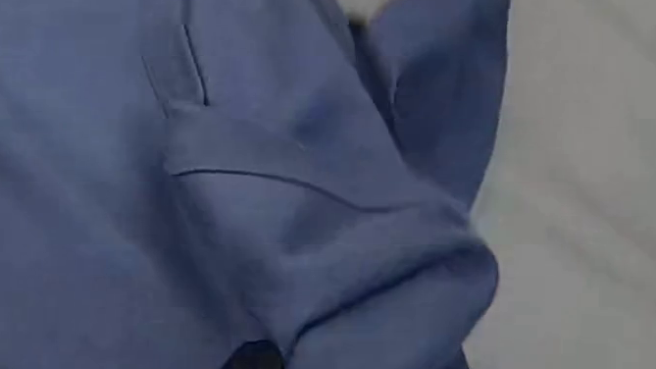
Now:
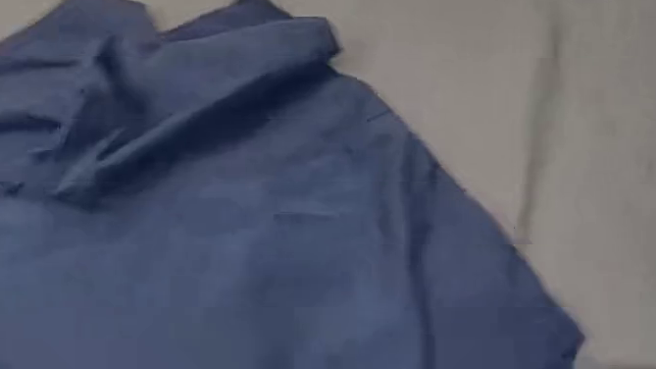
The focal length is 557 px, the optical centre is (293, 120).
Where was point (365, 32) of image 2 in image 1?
out of view
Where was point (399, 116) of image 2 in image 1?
out of view
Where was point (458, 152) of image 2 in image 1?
out of view
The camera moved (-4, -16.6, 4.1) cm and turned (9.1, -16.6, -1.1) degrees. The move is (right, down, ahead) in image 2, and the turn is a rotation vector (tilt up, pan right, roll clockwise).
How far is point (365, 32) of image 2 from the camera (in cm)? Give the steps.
In image 1: out of view, so can't triangulate
Depth: about 37.6 cm
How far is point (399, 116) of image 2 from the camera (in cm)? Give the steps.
In image 1: out of view, so can't triangulate
Depth: about 32.4 cm
